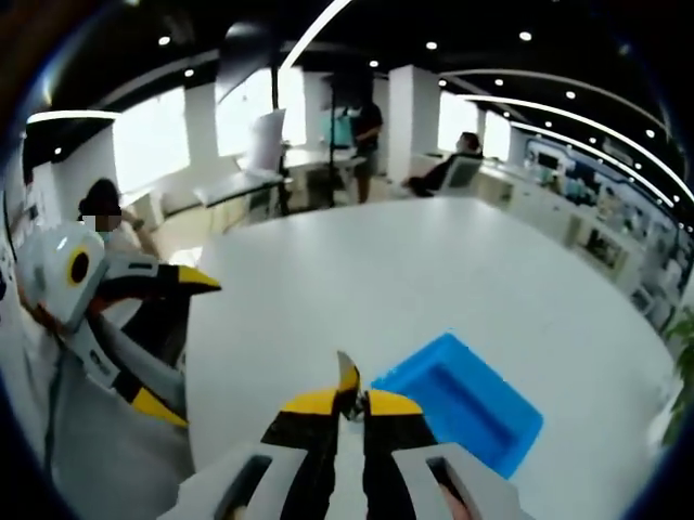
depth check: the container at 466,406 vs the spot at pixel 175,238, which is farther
the spot at pixel 175,238

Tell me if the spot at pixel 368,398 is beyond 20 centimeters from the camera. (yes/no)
no

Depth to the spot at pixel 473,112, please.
361 centimeters

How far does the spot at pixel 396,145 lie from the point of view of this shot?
341 centimeters

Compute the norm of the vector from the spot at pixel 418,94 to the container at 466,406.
393 centimeters

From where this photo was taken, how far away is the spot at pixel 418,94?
263 centimeters

